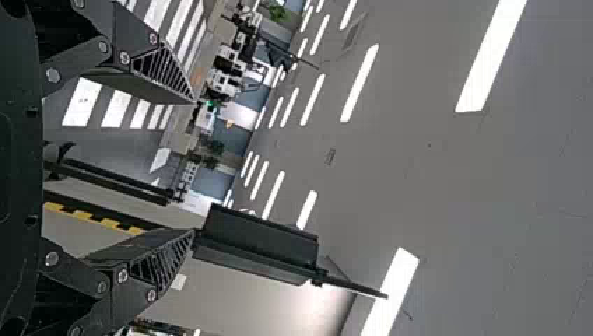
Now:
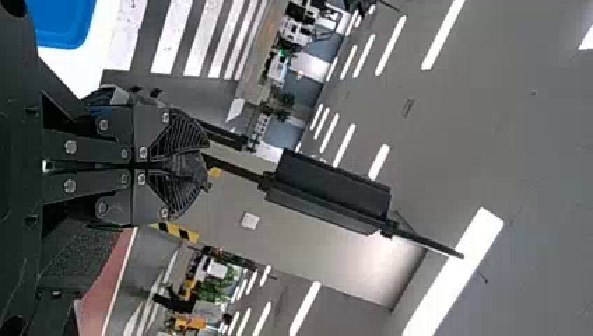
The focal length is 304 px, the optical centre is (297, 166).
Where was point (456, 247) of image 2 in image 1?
[381, 288]
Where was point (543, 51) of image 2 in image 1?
[432, 111]
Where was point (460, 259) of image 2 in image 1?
[386, 300]
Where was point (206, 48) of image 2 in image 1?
[128, 99]
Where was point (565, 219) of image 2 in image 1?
[463, 254]
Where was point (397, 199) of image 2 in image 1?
[326, 245]
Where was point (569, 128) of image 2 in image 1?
[457, 175]
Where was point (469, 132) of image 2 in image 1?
[383, 179]
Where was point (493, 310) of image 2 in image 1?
out of view
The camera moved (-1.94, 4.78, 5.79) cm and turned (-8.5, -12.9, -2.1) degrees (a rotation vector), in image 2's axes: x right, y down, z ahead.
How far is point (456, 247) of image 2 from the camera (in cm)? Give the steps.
In image 1: (381, 288)
Lens distortion: small
With the camera's turn undone = (381, 288) rotated by (8.5, 12.9, 2.1) degrees = (450, 251)
Shift in x = 450 - 456 = -6 px, too small to triangulate
Depth by eye ≈ 236.5 cm
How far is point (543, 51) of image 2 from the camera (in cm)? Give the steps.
In image 1: (432, 111)
Lens distortion: small
With the camera's turn undone = (432, 111) rotated by (8.5, 12.9, 2.1) degrees = (537, 58)
Shift in y = 58 - 51 = 7 px, too small to triangulate
Depth by eye ≈ 228.7 cm
